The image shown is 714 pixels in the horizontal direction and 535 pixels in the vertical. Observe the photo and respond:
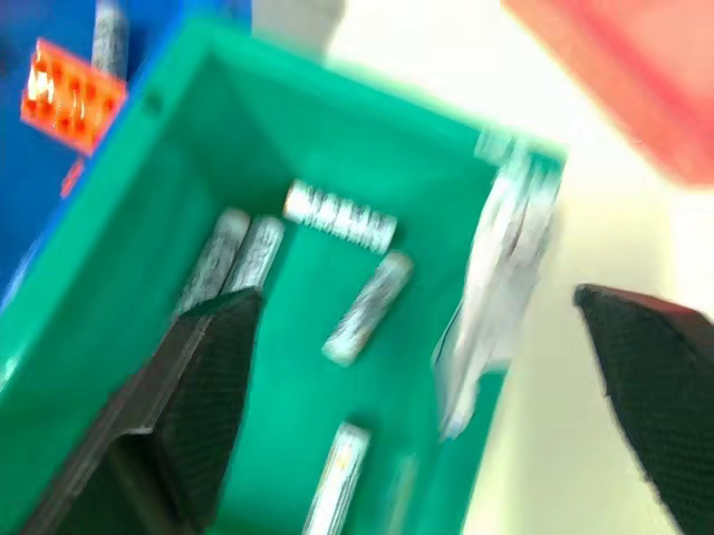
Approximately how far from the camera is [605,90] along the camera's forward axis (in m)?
0.235

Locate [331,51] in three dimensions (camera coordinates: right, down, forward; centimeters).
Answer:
(-1.0, -11.2, 22.6)

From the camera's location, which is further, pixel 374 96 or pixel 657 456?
pixel 374 96

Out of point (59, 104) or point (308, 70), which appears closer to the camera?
point (308, 70)

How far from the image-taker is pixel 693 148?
0.229 m

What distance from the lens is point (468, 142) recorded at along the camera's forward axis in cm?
13.1

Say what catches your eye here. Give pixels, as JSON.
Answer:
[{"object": "green bin", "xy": [134, 222]}]

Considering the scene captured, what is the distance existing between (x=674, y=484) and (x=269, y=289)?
0.150 meters

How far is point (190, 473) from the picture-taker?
6.3 cm

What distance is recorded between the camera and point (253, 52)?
0.433 ft

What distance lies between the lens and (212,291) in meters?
0.178

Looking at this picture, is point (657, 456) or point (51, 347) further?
point (51, 347)

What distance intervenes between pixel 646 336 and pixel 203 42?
0.136m

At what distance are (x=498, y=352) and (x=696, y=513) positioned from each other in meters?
0.059

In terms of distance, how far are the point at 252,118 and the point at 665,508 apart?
154 mm

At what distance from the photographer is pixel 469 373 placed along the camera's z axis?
116 millimetres

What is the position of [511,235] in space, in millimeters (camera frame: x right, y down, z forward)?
(46, -9, 127)

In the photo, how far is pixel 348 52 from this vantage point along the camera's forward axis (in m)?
0.228
